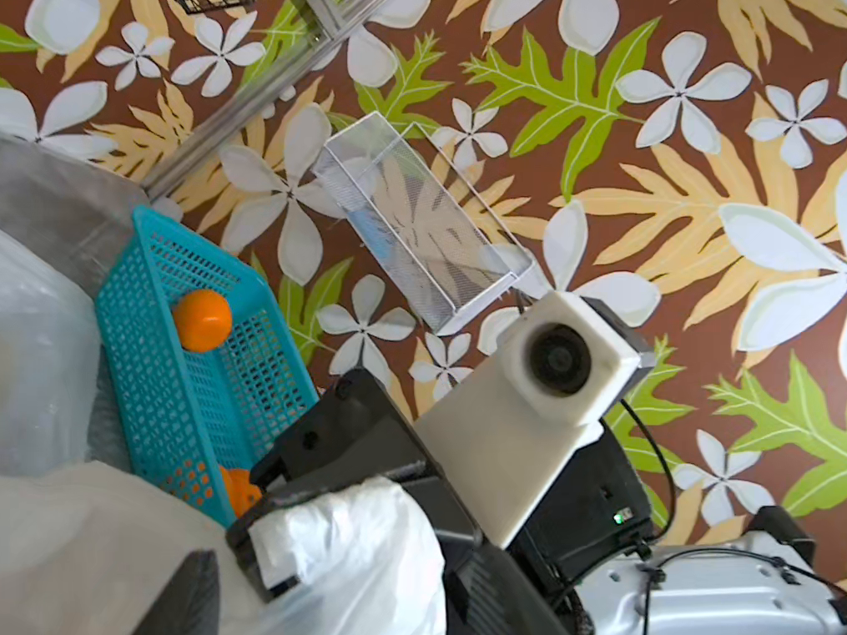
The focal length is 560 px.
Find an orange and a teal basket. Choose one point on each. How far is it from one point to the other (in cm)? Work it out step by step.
Orange: at (205, 308), depth ~ 68.3 cm
Teal basket: at (194, 430), depth ~ 45.7 cm
Offset in the image plane ~ 9.0 cm
Depth offset = 68.3 - 45.7 = 22.6 cm
Distance = sqrt(offset in the image plane**2 + depth offset**2) = sqrt(9.0**2 + 22.6**2) = 24.3 cm
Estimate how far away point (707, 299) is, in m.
0.68
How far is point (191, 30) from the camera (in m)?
0.73
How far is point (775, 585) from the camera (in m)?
0.33
